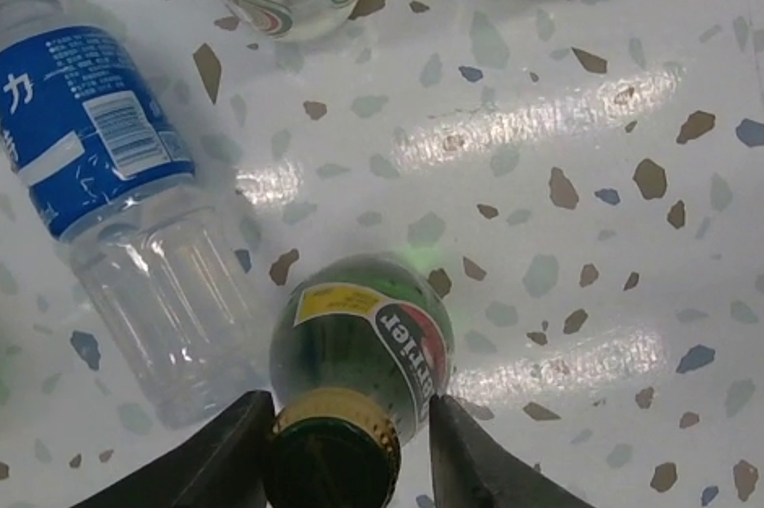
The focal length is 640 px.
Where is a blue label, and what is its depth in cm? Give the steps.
Location: (85, 132)
Edge pixels: (39, 34), (117, 195)
Size in the image = sqrt((117 - 39)^2 + (195 - 34)^2) = 179 px
Actual size ≈ 6.7 cm
Depth = focal length * actual size / size in the image = 640 * 6.7 / 179 = 24.0 cm
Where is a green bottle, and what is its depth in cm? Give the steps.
Location: (363, 343)
Edge pixels: (271, 356), (418, 430)
Size in the image = sqrt((418 - 271)^2 + (430 - 356)^2) = 165 px
Actual size ≈ 4.8 cm
Depth = focal length * actual size / size in the image = 640 * 4.8 / 165 = 18.6 cm
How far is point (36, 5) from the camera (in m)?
0.252
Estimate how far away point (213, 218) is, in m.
0.270
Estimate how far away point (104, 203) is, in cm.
24.4
